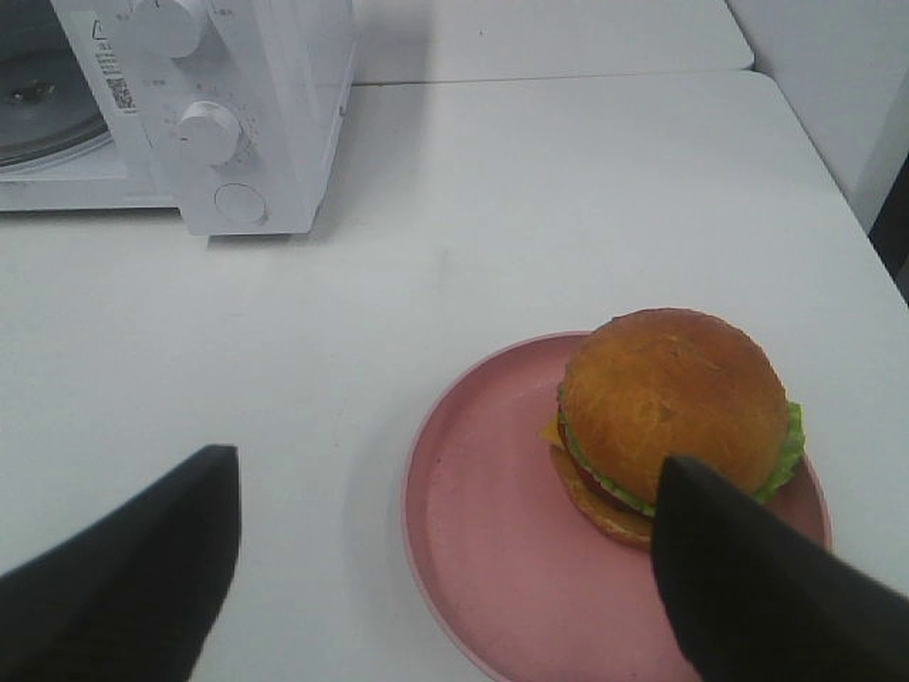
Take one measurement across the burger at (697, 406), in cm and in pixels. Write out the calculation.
True span ≈ 11.3 cm
Endpoints: (553, 462), (775, 376)
Span in the image = √((775 - 553)² + (462 - 376)²) = 238 px
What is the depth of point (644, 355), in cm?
31.3
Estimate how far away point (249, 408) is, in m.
0.430
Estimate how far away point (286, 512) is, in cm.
38.1
